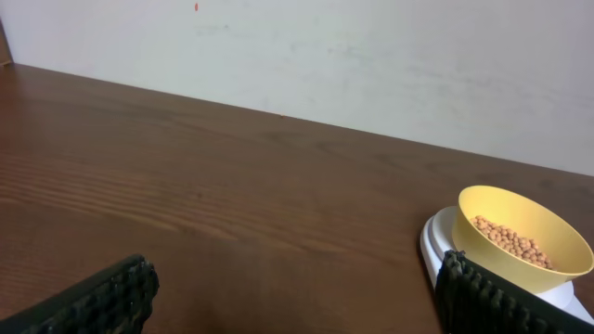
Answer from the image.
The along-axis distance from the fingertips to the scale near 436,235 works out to 0.195 meters.
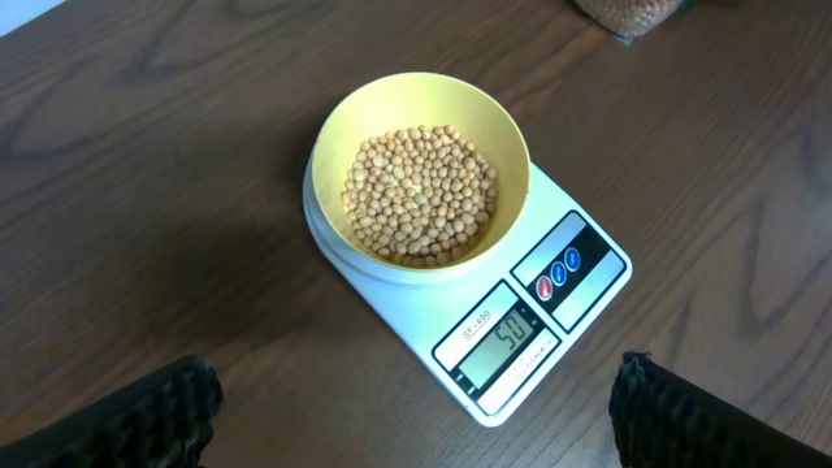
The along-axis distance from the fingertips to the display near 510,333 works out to 0.145 meters.
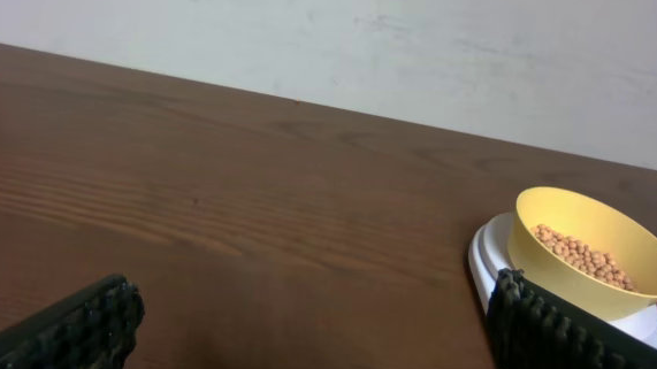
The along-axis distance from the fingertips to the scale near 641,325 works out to 0.127 meters.
